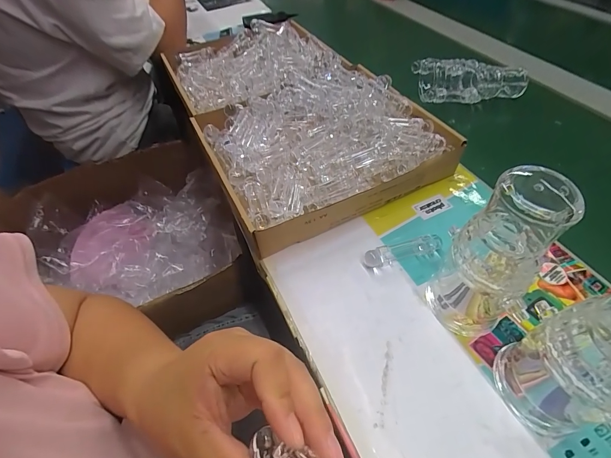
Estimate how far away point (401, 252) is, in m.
0.386
